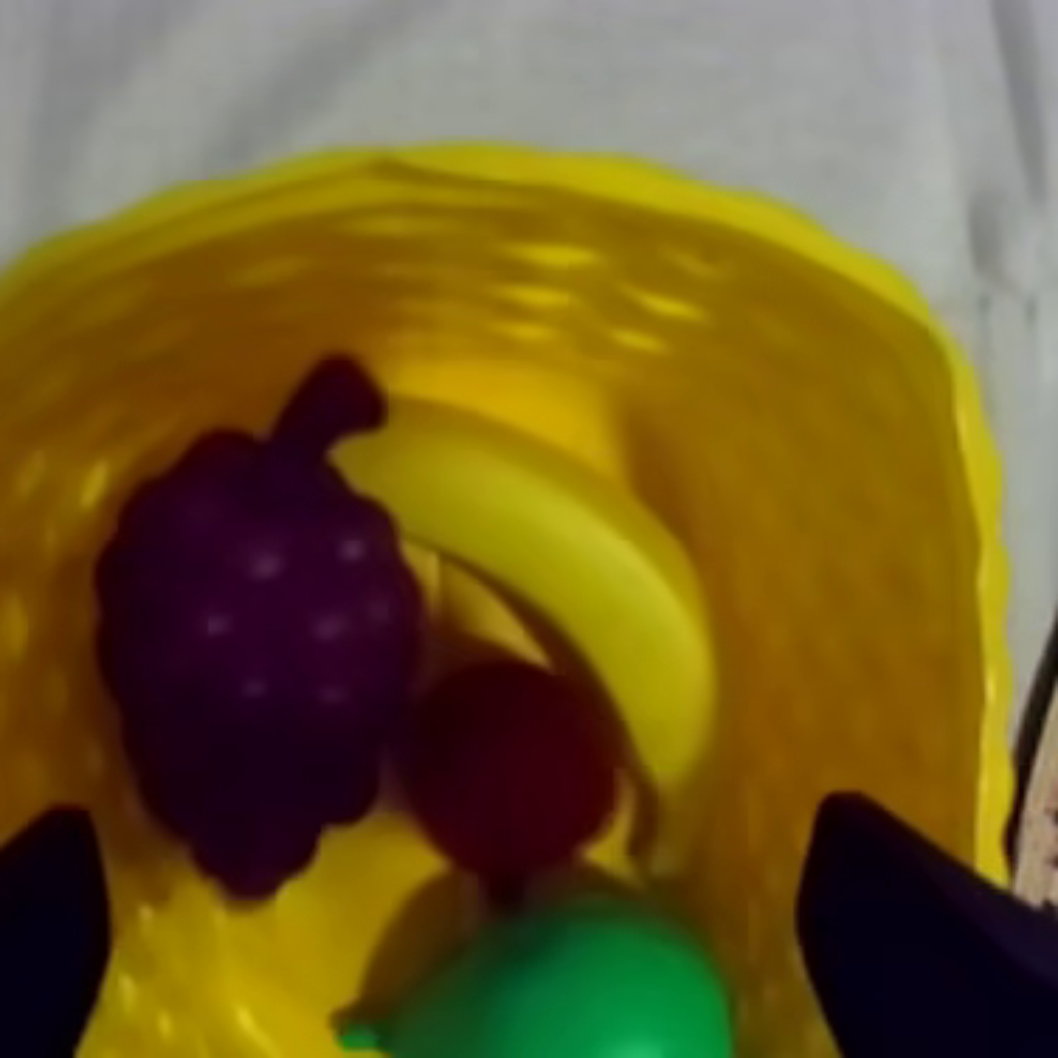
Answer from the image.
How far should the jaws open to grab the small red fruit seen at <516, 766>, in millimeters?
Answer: Best guess: 50 mm.
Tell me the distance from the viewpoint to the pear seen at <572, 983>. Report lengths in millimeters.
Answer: The depth is 220 mm.
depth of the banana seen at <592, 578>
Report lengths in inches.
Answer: Approximately 9.5 in.
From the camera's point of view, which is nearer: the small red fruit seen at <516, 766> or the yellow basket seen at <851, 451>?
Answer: That would be the yellow basket.
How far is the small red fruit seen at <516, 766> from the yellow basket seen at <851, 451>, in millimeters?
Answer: Approximately 99 mm.
